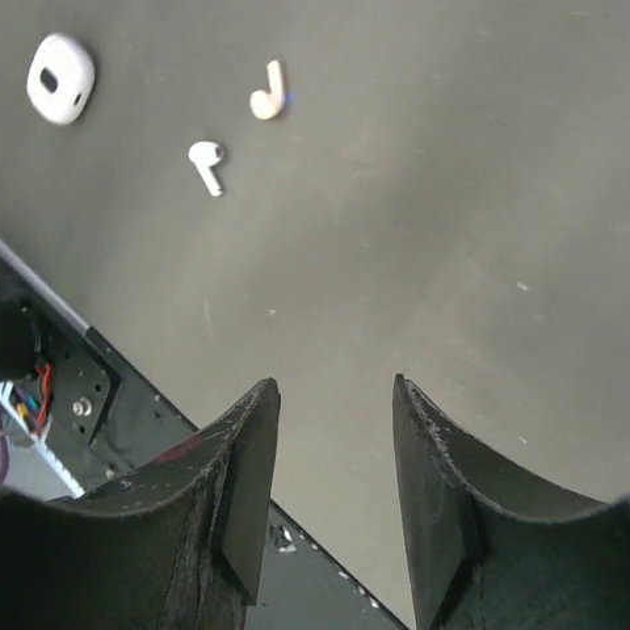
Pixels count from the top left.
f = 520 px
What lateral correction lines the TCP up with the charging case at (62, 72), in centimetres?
18.4 cm left to line up with the charging case.
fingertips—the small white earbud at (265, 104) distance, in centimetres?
Around 19.8 cm to the small white earbud at (265, 104).
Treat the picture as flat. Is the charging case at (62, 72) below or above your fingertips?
The charging case at (62, 72) appears above the fingertips in the picture.
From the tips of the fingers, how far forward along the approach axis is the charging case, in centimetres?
Approximately 25.9 cm.
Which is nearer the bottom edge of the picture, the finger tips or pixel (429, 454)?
Pixel (429, 454) is closer to the bottom edge than the finger tips.
